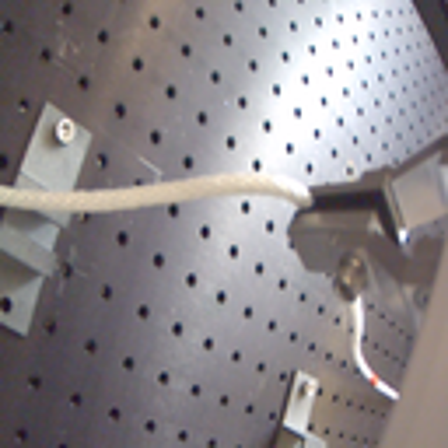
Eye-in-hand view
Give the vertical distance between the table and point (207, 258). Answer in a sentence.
It's 0 millimetres up.

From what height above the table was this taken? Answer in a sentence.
It's 197 millimetres up.

